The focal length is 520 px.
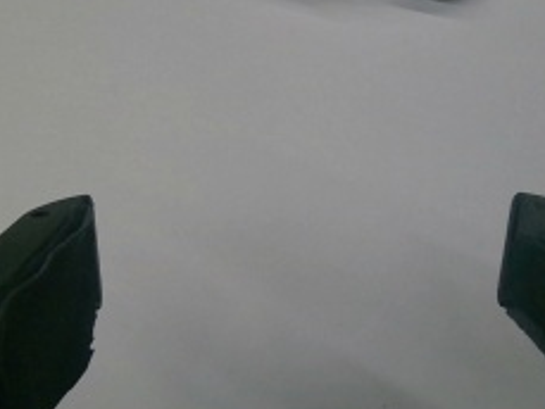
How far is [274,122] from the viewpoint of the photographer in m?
0.189

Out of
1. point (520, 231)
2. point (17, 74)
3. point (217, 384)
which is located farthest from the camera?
point (17, 74)

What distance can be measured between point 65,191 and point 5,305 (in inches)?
4.82

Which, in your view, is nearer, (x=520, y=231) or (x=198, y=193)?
(x=520, y=231)

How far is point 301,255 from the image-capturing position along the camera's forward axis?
15.4cm

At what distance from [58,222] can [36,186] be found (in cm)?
11.1

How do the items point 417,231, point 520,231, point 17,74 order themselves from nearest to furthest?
point 520,231
point 417,231
point 17,74

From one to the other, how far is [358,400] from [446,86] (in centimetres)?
12.0

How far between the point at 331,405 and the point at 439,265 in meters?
0.050

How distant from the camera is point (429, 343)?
13.5 centimetres

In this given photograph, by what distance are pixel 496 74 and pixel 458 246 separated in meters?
0.080

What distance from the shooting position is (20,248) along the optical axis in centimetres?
7.3

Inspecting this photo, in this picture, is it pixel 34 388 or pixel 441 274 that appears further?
pixel 441 274

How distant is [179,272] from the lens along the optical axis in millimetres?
154

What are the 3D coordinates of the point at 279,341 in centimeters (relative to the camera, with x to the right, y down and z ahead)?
(0.2, 3.6, 13.9)

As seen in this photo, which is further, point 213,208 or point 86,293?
point 213,208

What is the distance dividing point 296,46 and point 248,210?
0.086 metres

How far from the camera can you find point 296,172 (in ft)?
0.570

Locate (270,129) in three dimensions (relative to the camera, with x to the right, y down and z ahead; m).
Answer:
(-0.001, -0.027, 0.187)

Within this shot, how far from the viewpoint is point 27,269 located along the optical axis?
0.069 meters

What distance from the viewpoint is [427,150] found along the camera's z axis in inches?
6.88

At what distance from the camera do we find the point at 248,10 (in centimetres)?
23.5

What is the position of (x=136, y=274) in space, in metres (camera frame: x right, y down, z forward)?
(-0.041, 0.021, 0.154)
